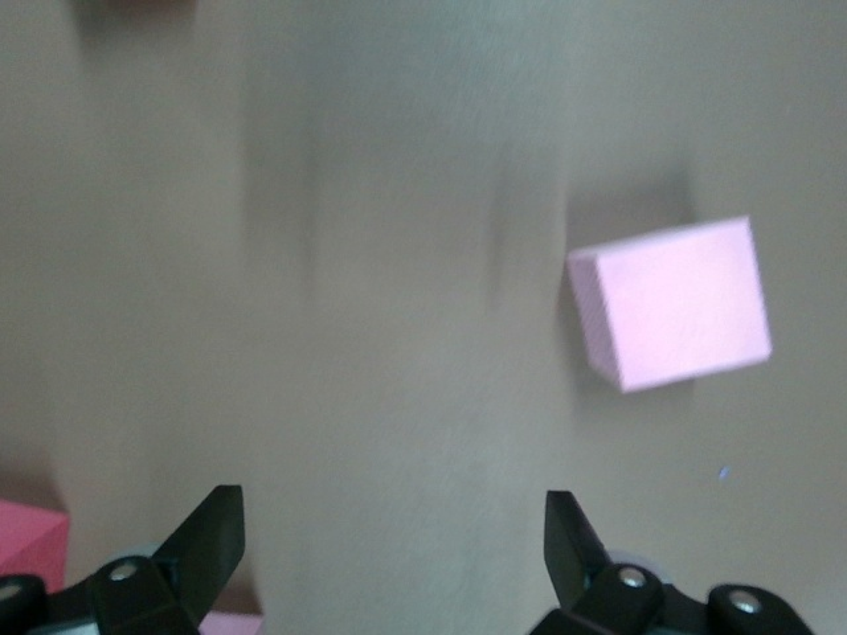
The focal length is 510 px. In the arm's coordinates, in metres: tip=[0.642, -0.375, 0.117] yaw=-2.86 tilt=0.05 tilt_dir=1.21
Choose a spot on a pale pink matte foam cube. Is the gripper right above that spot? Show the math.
Pale pink matte foam cube: pixel (668, 300)
Going straight down, the gripper lands at: (415, 407)
Error right in the picture ≈ 0.111 m
Error up in the picture ≈ 0.062 m
Picture right, in the arm's axes = (cos(yaw), sin(yaw)) = (cos(-2.86), sin(-2.86)) = (-0.961, -0.278)
Picture up, in the arm's axes = (-sin(yaw), cos(yaw)) = (0.278, -0.961)
Move = error right · picture right + error up · picture up = 0.111 · (-0.961, -0.278) + 0.062 · (0.278, -0.961) = (-0.089, -0.090) m
New position = tip + move = (0.642, -0.375) + (-0.089, -0.090) = (0.553, -0.465) m
Length of the move = √((-0.089)² + (-0.090)²) = 0.127 m
Lined up (within 0.02 m)? 0.127 ≥ 0.02, so no
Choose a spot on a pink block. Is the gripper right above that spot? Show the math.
Pink block: pixel (33, 532)
Going straight down, the gripper lands at: (415, 407)
Error right in the picture ≈ -0.213 m
Error up in the picture ≈ -0.063 m
Picture right, in the arm's axes = (cos(yaw), sin(yaw)) = (cos(-2.86), sin(-2.86)) = (-0.961, -0.278)
Picture up, in the arm's axes = (-sin(yaw), cos(yaw)) = (0.278, -0.961)
Move = error right · picture right + error up · picture up = -0.213 · (-0.961, -0.278) + (-0.063) · (0.278, -0.961) = (0.187, 0.120) m
New position = tip + move = (0.642, -0.375) + (0.187, 0.120) = (0.829, -0.255) m
Length of the move = √(0.187² + 0.120²) = 0.222 m
Lined up (within 0.02 m)? 0.222 ≥ 0.02, so no
